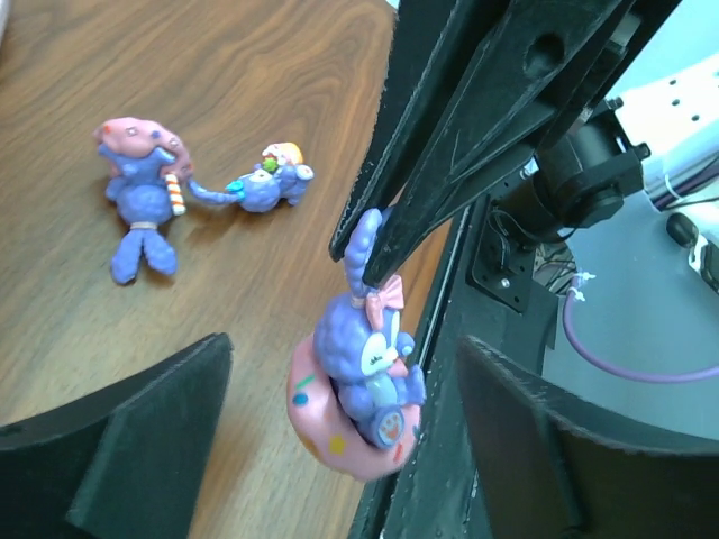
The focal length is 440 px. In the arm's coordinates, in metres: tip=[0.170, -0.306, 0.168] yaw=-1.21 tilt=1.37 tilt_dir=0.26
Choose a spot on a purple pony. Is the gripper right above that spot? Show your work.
Purple pony: pixel (357, 382)
Going straight down, the gripper lands at: (342, 345)
Offset right in the picture ~ 0.008 m
Offset up in the picture ~ -0.009 m
Picture right, in the arm's axes = (cos(yaw), sin(yaw)) = (cos(-1.21), sin(-1.21)) = (0.353, -0.936)
Picture up, in the arm's axes = (-sin(yaw), cos(yaw)) = (0.936, 0.353)
Move = offset right * picture right + offset up * picture up = 0.008 * (0.353, -0.936) + (-0.009) * (0.936, 0.353) = (-0.006, -0.011) m
Goal = tip + move = (0.170, -0.306) + (-0.006, -0.011) = (0.164, -0.317) m
Length of the move = sqrt((-0.006)**2 + (-0.011)**2) = 0.013 m
Lined up (within 0.02 m)? 0.013 < 0.02, so yes
